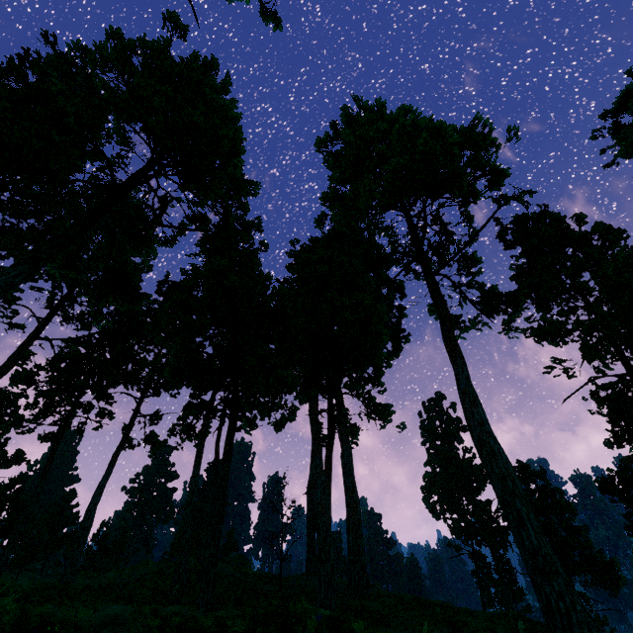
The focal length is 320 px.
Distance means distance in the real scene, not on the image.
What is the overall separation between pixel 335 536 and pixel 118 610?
281 feet

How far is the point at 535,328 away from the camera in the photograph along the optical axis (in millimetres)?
25172

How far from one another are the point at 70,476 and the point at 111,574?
75.8 m

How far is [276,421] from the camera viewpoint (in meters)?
18.1

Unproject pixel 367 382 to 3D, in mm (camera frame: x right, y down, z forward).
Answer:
(2907, 3754, 18062)

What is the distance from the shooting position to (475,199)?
27406 mm

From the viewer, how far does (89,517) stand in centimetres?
2469

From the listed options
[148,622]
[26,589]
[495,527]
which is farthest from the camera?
[495,527]

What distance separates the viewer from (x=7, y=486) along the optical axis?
110 feet

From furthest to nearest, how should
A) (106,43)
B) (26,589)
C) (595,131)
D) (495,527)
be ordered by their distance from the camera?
(495,527) > (595,131) > (26,589) > (106,43)

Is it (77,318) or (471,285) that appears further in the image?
(77,318)

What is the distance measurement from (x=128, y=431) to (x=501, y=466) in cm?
3079

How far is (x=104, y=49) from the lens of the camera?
38.6 ft

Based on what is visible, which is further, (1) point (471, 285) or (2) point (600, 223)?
(2) point (600, 223)

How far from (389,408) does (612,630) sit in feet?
177

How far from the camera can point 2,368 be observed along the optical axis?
40.1 metres

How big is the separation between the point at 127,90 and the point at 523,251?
34210 mm

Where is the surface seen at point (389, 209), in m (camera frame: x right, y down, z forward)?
(5.45, -8.04, 23.72)

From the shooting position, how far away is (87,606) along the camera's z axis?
1736 centimetres

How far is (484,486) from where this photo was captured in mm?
52469

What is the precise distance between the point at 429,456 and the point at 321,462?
55162 millimetres

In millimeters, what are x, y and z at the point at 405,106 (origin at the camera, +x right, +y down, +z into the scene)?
(7705, -18293, 27547)

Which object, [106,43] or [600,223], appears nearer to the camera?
[106,43]
